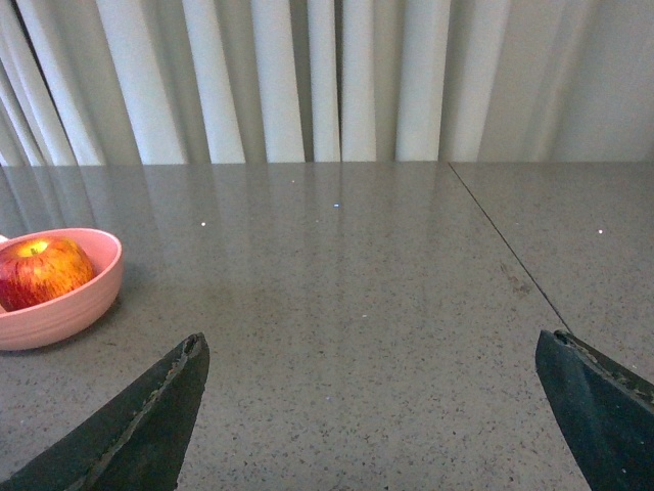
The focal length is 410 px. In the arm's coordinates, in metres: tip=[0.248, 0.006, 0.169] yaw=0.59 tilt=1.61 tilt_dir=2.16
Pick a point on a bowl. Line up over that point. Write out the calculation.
Bowl: at (66, 308)
Going straight down, the gripper lands: below the picture
Offset right in the picture: about -0.210 m
Offset up in the picture: about 0.172 m
Picture right, in the arm's axes = (cos(yaw), sin(yaw)) = (cos(0.59), sin(0.59)) = (0.831, 0.556)
Picture up, in the arm's axes = (-sin(yaw), cos(yaw)) = (-0.556, 0.831)
Move = offset right * picture right + offset up * picture up = -0.210 * (0.831, 0.556) + 0.172 * (-0.556, 0.831) = (-0.270, 0.026) m
Goal = tip + move = (0.248, 0.006) + (-0.270, 0.026) = (-0.022, 0.032) m
Distance to move = sqrt((-0.270)^2 + 0.026^2) = 0.271 m
Lined up before moving (within 0.02 m)? 0.271 >= 0.02, so no
